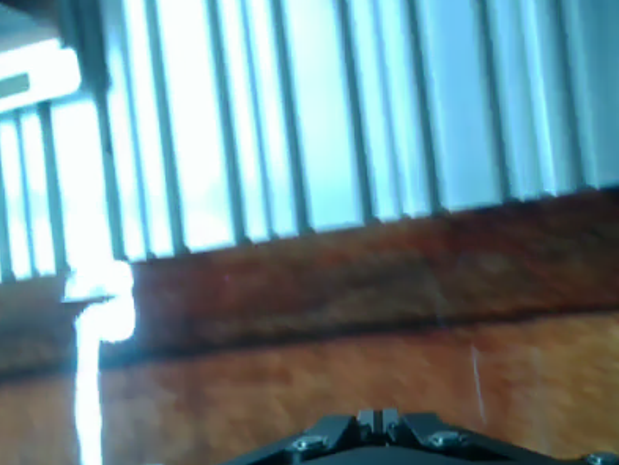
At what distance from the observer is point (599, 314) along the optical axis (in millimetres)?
369

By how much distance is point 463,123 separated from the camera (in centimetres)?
39.3

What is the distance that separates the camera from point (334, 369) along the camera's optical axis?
414 mm

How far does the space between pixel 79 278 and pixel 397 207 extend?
0.677ft

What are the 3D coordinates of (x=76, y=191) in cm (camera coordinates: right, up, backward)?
(-14.5, 2.6, -46.7)

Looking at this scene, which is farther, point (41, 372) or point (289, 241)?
point (41, 372)

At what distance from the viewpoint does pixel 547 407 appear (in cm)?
37.7

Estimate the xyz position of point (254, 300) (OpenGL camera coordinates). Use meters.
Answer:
(-0.032, -0.040, -0.429)

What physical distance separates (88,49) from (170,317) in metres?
0.175

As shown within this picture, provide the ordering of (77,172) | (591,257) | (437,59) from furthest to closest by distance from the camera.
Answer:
(77,172) → (437,59) → (591,257)

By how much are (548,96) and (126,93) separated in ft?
0.837

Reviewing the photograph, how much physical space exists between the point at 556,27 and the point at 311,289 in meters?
0.202

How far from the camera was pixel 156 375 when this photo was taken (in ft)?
1.471

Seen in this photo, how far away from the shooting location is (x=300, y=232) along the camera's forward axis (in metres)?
0.422

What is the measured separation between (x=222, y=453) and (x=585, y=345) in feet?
0.724

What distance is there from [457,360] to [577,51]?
0.182 meters

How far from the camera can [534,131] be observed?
0.381m

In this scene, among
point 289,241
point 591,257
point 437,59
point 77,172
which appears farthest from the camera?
point 77,172

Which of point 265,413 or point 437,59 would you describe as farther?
point 265,413

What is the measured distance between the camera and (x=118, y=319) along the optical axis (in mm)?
456

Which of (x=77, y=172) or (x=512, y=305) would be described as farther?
(x=77, y=172)

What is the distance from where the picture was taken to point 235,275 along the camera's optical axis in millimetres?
433

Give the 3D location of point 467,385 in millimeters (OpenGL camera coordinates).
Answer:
(88, -85, -391)
